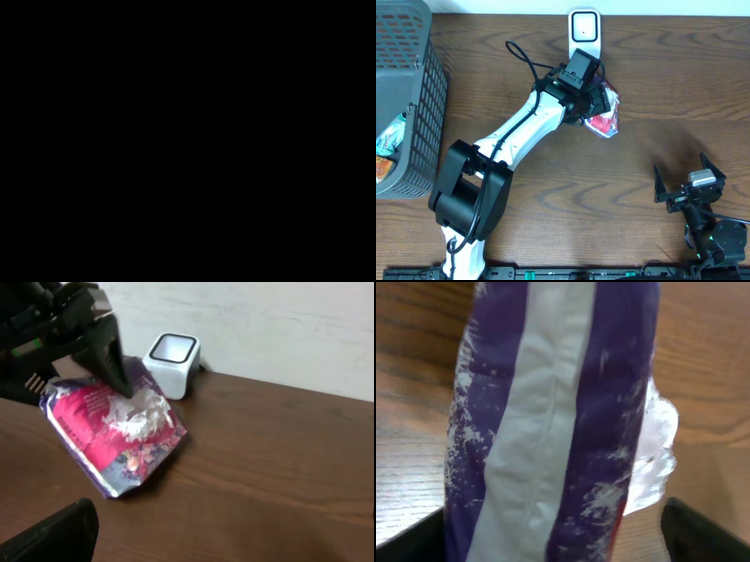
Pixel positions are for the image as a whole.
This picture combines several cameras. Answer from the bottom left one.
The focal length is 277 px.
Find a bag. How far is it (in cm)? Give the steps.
Location: (116, 439)
Endpoints: (86, 377), (150, 473)
Size in pixels = √((150 − 86)² + (473 − 377)²) = 115 px
Physical size ≈ 11.5 cm
Distance = focal length × physical size ÷ size in pixels = 277 × 11.5 ÷ 115 = 27.7 cm
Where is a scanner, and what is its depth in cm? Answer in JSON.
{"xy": [173, 361], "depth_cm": 47.6}
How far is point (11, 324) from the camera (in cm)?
20.1
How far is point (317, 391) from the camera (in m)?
0.593
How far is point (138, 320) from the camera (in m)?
0.602
